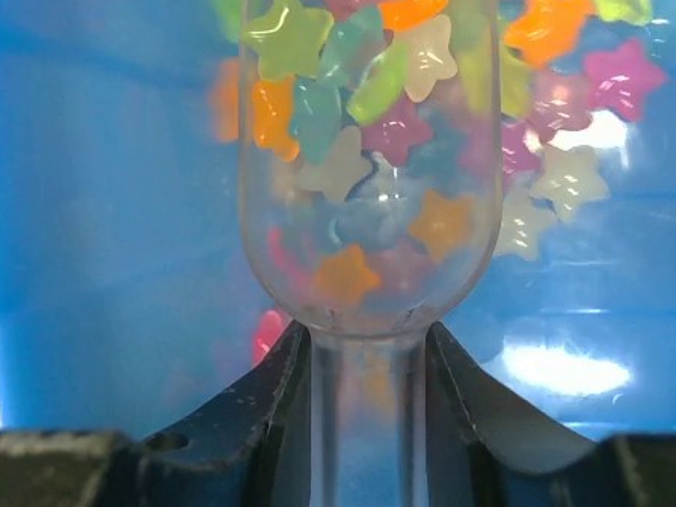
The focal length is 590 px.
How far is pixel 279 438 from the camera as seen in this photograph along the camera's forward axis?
86mm

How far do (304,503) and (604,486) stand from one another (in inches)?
3.43

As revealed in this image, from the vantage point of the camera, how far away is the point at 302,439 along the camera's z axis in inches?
4.30

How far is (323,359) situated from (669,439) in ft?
0.302

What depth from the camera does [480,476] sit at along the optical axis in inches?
2.41

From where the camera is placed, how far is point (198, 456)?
0.070 metres

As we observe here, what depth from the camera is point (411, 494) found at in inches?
4.74

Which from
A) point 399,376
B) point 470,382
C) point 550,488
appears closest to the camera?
point 550,488

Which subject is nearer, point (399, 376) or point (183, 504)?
point (183, 504)

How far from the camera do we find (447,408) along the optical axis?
0.090m

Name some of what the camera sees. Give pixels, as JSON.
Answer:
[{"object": "clear plastic scoop", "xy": [368, 282]}]

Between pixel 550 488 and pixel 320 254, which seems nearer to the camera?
pixel 550 488

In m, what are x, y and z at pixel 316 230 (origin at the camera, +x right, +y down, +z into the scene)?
(-0.004, -0.005, 0.122)

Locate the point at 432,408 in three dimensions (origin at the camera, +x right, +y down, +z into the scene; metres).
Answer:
(0.017, 0.029, 0.108)

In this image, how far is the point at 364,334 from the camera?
0.119 m

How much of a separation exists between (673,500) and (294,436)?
0.077 metres

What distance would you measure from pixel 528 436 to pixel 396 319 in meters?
0.048

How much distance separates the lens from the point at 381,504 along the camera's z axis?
0.119 m
